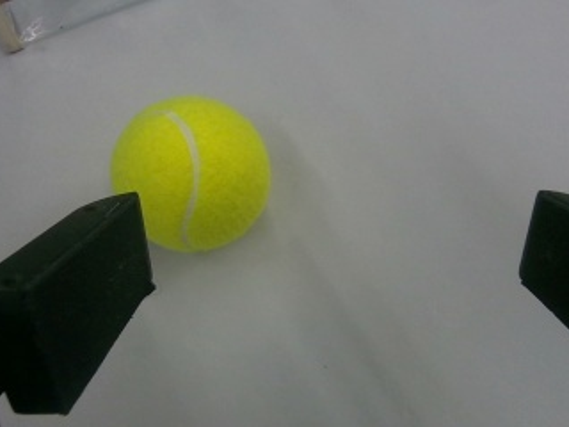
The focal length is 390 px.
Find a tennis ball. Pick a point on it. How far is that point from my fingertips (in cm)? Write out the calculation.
Where the fingertips would meet: pixel (337, 235), depth: about 11.2 cm
Tennis ball: pixel (191, 155), depth: about 14.1 cm
Forward = object depth - fingertip depth = 14.1 - 11.2 = 2.9 cm
Right of the fingertips: about -5.1 cm
Down from the fingertips: about -2.7 cm
Straight-line distance = sqrt(forward^2 + right^2 + down^2) = sqrt(2.9^2 + (-5.1)^2 + (-2.7)^2) = 6.5 cm
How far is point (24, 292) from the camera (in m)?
0.056
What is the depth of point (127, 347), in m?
0.171
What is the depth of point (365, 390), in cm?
16.9
